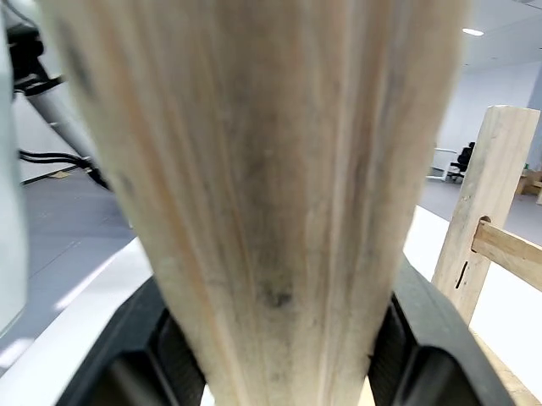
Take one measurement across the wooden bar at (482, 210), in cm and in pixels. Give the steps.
Real size ≈ 3.4 cm
Endpoints: (457, 202), (505, 218)
Size in the image = √((505 − 457)² + (218 − 202)²) = 51 px
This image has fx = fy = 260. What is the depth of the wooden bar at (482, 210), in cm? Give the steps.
Depth = focal length × real size ÷ size in the image = 260 × 3.4 ÷ 51 = 17.3 cm
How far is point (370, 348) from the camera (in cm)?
6.4
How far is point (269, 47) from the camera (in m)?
0.04
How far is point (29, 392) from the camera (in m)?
0.21
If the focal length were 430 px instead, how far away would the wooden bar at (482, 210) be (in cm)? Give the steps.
Depth = focal length × real size ÷ size in the image = 430 × 3.4 ÷ 51 = 28.7 cm
